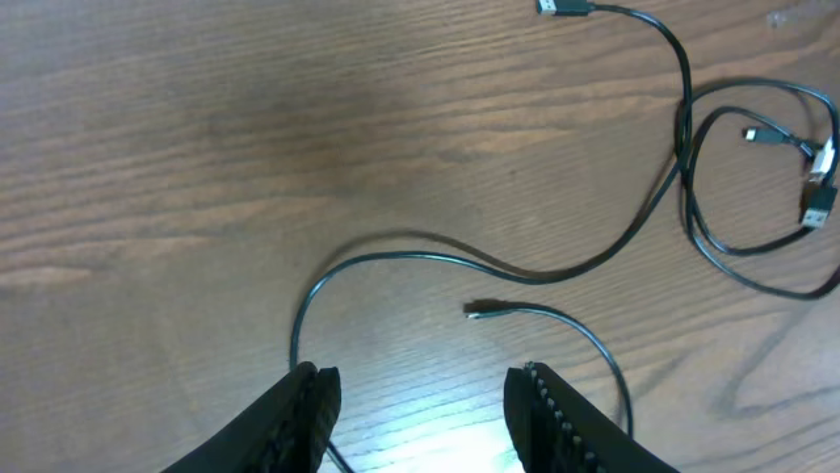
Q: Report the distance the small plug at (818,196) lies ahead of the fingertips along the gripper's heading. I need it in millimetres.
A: 239
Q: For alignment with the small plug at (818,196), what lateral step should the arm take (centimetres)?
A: 30.8 right
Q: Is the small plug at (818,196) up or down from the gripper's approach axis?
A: down
